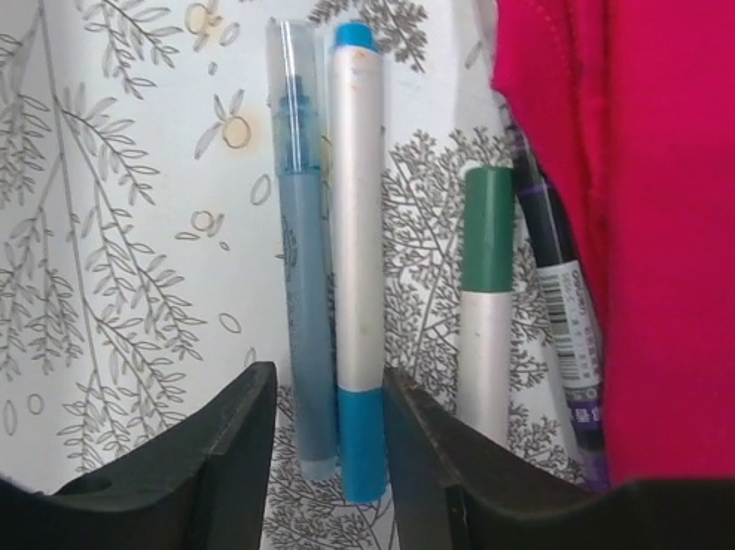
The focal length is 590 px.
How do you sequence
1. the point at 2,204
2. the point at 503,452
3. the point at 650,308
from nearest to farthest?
the point at 503,452 → the point at 650,308 → the point at 2,204

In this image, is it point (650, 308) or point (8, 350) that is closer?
point (650, 308)

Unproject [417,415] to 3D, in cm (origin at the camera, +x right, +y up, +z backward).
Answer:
(0.9, -2.6, -10.6)

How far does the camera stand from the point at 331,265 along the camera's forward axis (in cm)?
16.0

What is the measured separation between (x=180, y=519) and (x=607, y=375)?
0.106 meters

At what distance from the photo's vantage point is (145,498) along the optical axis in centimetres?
6.3

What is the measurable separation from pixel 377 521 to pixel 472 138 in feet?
0.350

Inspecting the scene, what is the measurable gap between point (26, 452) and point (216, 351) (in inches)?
3.02

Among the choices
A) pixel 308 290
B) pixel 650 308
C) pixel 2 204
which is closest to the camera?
pixel 650 308

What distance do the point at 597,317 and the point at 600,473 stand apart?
3.8 centimetres

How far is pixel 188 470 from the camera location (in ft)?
0.256

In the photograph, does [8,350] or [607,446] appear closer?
[607,446]

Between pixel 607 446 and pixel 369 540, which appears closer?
pixel 607 446

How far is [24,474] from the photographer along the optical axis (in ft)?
0.589

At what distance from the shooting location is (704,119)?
0.126m

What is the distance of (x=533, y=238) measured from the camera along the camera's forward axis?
14.2cm

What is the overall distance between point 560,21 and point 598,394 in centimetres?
8.4

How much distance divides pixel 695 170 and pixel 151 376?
0.150 meters

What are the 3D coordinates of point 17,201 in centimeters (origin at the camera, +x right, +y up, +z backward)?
(-10.9, 2.3, -17.6)

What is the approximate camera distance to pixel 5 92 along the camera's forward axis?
17.5 cm

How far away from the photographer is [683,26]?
0.127 meters

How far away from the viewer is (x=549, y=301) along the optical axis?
0.464ft

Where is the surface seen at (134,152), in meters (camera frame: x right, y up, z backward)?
(-0.068, 0.036, -0.169)
